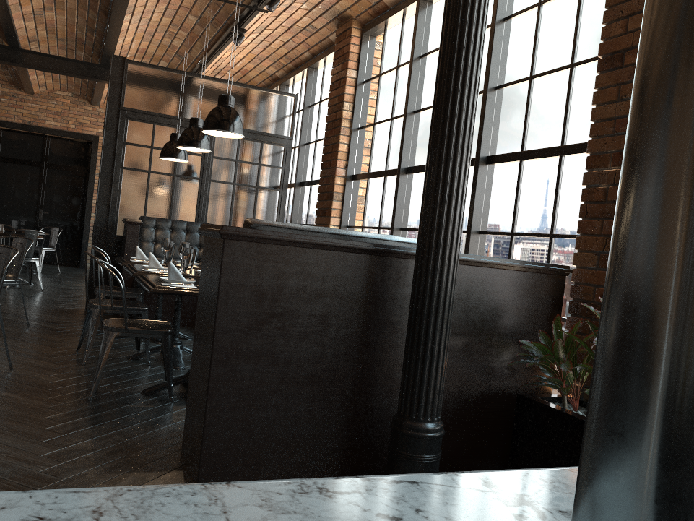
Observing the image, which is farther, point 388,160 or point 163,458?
point 388,160

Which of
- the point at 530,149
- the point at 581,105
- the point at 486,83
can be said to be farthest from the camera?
the point at 486,83

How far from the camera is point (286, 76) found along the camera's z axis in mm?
9384

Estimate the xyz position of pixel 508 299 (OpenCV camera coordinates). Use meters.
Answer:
(0.86, 0.21, 3.42)

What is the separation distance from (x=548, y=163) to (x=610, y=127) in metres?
0.73

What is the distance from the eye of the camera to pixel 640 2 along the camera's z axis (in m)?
3.33

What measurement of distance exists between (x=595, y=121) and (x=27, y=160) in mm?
12883

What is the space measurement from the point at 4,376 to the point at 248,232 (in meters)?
2.53

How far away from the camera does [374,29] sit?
22.2 ft

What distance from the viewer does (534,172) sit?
4275 mm

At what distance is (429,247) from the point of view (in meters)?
2.89

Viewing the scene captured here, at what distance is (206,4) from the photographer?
723 centimetres

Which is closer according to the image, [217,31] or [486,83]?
[486,83]

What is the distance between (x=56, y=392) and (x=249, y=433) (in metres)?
1.81

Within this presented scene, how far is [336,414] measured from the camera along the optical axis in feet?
10.0

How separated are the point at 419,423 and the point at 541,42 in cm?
282

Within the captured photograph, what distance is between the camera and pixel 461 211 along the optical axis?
2895 mm

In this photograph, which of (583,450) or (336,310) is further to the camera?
(336,310)

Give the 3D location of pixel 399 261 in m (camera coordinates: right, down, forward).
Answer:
(0.26, 0.00, 3.14)

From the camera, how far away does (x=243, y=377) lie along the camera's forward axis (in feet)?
9.39

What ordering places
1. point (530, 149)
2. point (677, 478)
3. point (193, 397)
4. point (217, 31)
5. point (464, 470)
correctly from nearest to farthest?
point (677, 478)
point (193, 397)
point (464, 470)
point (530, 149)
point (217, 31)

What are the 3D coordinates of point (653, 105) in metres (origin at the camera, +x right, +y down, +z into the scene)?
(0.13, -0.06, 0.27)

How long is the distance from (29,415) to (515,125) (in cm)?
358
